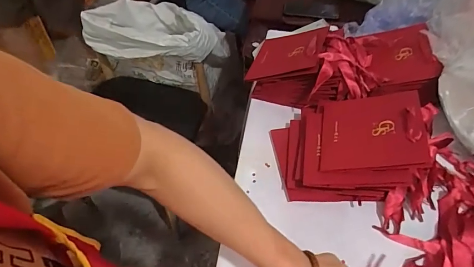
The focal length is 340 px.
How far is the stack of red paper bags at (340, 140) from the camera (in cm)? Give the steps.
Endpoints: (276, 160), (429, 138)
True span ~ 23.6 cm
Span in the image = sqrt((429 - 276)**2 + (160 - 138)**2) = 155 px
Distance from the camera = focal length * true span / span in the image = 340 * 23.6 / 155 = 51.8 cm
